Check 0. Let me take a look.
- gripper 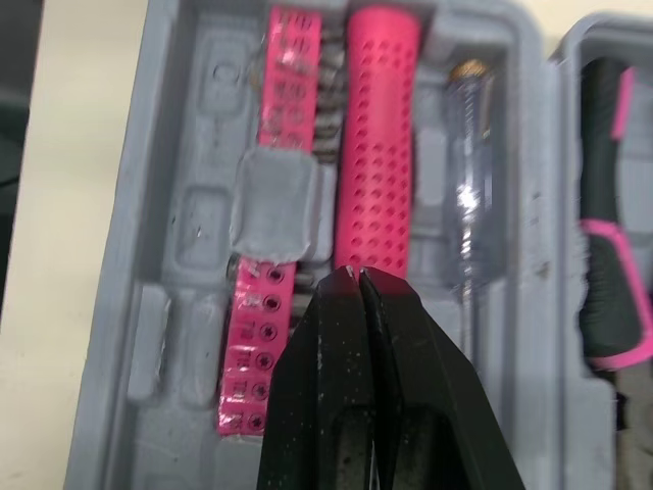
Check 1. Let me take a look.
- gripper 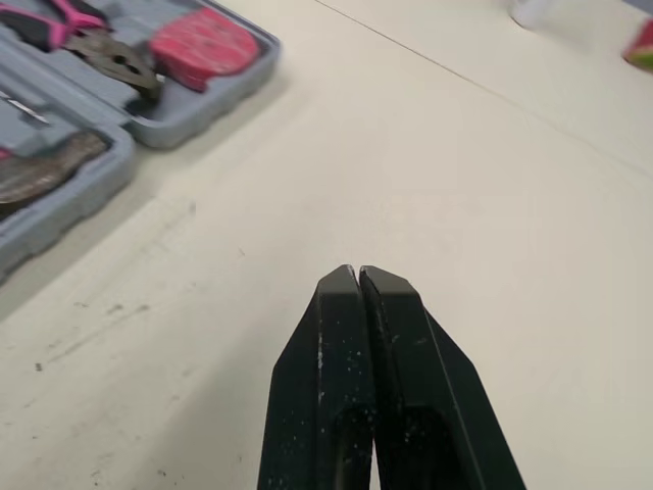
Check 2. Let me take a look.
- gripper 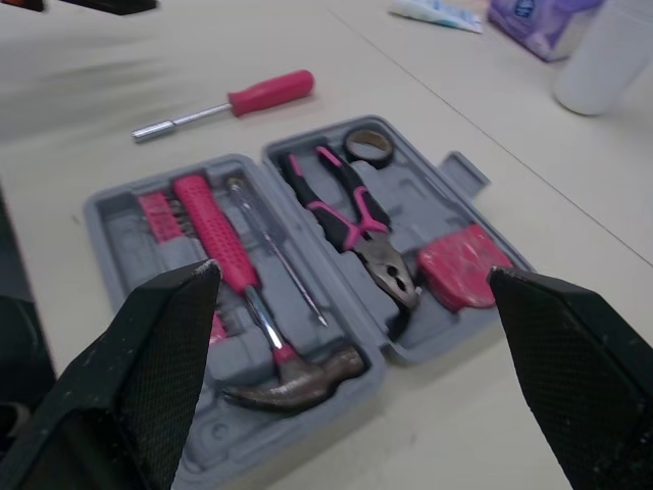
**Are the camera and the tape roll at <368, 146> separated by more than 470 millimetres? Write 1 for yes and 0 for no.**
0

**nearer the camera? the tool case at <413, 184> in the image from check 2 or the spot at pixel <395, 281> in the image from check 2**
The spot at pixel <395, 281> in the image from check 2.

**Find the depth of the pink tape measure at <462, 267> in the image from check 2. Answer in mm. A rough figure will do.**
260 millimetres.

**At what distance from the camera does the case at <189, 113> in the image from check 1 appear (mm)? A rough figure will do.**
212 millimetres.

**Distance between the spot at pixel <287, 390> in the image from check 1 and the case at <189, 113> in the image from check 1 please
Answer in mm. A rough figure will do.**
190 millimetres.

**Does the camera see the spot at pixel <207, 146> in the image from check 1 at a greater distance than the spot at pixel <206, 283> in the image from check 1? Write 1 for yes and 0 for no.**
1

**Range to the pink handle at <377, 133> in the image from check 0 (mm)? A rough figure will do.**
116 millimetres.

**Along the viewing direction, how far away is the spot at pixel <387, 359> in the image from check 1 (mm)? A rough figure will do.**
65 millimetres.

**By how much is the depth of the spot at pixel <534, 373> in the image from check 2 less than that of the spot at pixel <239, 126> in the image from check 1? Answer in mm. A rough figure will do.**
152 millimetres.

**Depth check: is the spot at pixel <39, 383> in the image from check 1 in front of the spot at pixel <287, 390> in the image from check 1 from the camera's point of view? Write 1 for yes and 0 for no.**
0

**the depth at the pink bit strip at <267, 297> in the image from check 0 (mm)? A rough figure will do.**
108 millimetres.

